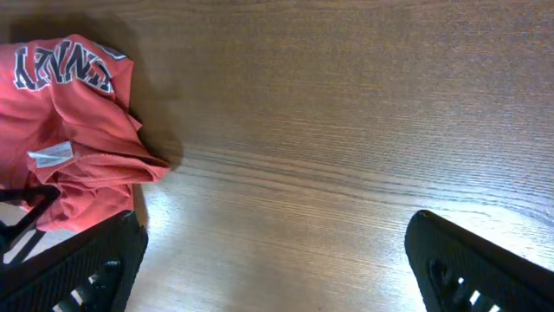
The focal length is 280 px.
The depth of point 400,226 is 273 mm.
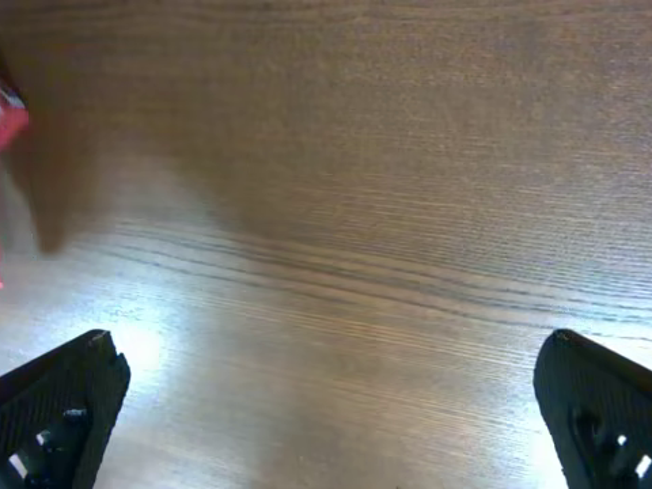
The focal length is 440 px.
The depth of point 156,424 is 385 mm.
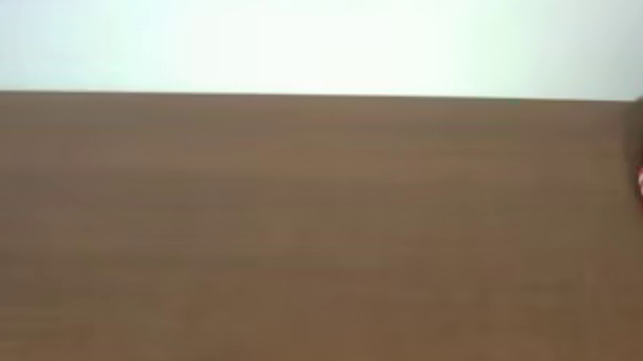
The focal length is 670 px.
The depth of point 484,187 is 475 mm.
